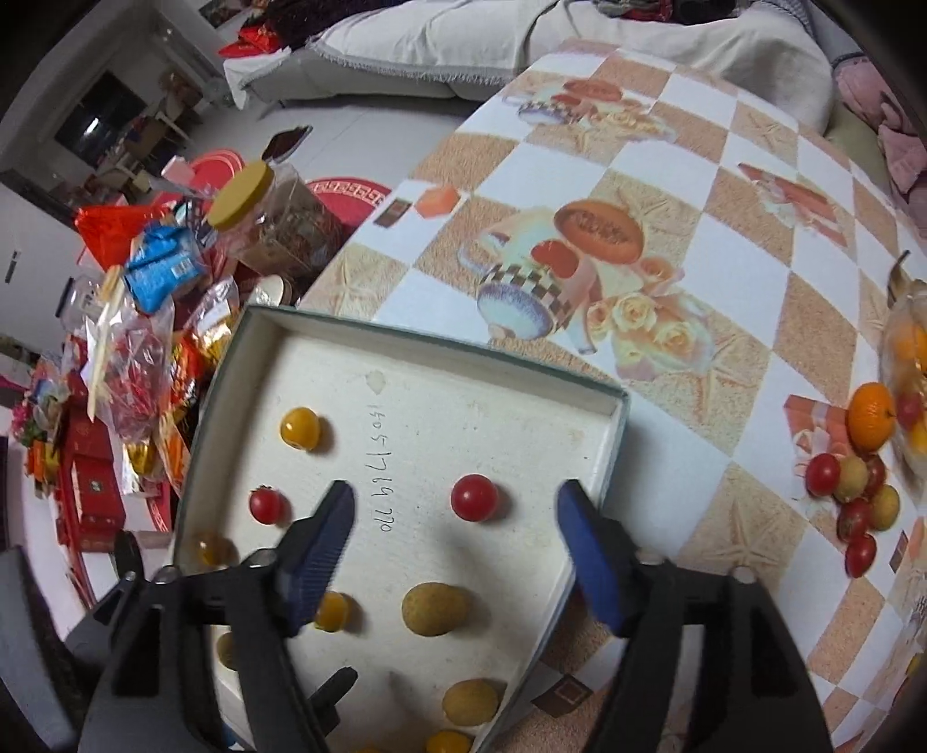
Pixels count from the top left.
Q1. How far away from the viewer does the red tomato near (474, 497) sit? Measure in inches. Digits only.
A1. 5.4

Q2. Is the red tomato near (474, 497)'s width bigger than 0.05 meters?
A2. Nope.

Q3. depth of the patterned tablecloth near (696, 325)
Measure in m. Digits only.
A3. 0.145

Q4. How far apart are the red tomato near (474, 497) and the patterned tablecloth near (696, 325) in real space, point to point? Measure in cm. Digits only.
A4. 13.5

